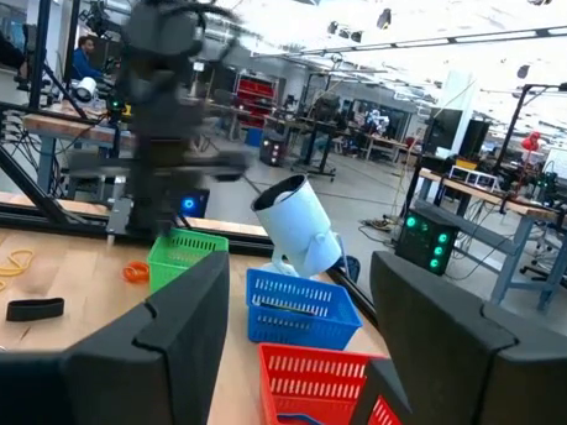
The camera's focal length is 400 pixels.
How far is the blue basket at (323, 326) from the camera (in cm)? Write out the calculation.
True span ≈ 15.2 cm
Opposite edges: (247, 304), (357, 316)
Apparent span = √((357 - 247)² + (316 - 304)²) = 111 px
Distance = focal length · true span / apparent span = 400 · 15.2 / 111 = 54.8 cm
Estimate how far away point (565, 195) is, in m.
3.12
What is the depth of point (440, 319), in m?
0.07
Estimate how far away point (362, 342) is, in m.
0.58
